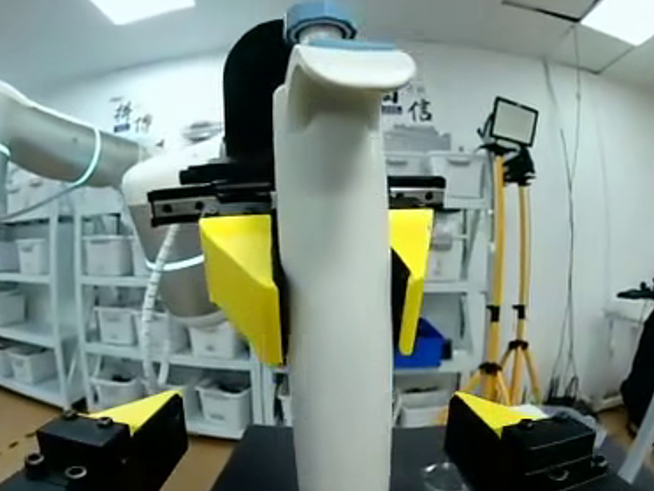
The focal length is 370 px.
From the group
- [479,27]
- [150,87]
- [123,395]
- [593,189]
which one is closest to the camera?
[123,395]

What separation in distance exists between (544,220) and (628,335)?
1258 millimetres

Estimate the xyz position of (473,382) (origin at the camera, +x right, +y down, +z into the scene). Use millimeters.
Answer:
(735, 671, 1654)

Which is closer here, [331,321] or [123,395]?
[331,321]

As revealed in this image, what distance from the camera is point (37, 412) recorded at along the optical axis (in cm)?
179.5

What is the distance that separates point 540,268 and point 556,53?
5.452 feet

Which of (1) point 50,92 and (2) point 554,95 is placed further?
(1) point 50,92

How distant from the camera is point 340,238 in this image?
0.075 metres

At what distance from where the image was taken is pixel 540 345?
223.1cm

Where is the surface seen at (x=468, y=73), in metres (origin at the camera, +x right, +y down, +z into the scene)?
(1.013, -1.244, 2.325)

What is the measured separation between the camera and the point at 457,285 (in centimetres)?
177.0

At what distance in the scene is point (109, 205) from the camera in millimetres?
1914

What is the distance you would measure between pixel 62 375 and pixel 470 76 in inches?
136.36

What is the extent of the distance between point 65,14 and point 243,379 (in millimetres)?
2665

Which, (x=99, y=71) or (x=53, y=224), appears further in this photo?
(x=99, y=71)

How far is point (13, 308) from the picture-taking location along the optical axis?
83.98 inches

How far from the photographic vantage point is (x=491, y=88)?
231.2cm

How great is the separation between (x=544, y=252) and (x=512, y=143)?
3.385 feet

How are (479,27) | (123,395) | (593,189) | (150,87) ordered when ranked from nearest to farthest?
(123,395)
(479,27)
(593,189)
(150,87)

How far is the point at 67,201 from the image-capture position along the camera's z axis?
6.705 ft

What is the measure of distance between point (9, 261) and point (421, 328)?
9.943 ft

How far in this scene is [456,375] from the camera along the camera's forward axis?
213.6 centimetres

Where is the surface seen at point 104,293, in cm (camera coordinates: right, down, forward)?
(-162.0, 32.7, 234.5)
